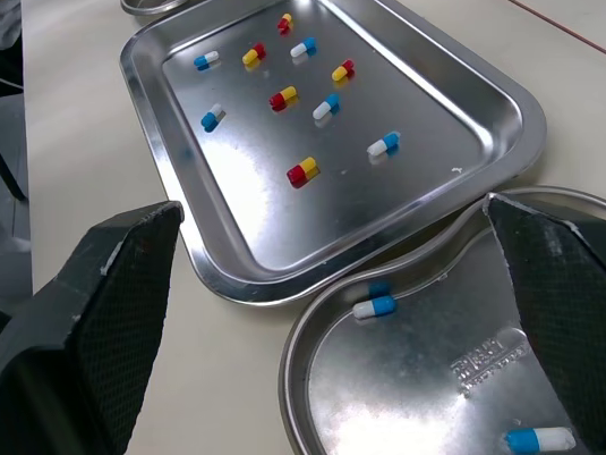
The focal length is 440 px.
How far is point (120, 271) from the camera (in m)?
0.069
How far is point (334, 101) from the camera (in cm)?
31.1
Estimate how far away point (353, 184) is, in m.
0.267
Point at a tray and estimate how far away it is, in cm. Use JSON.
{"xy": [266, 239], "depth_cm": 25.6}
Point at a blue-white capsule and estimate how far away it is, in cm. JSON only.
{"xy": [380, 306], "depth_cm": 20.8}
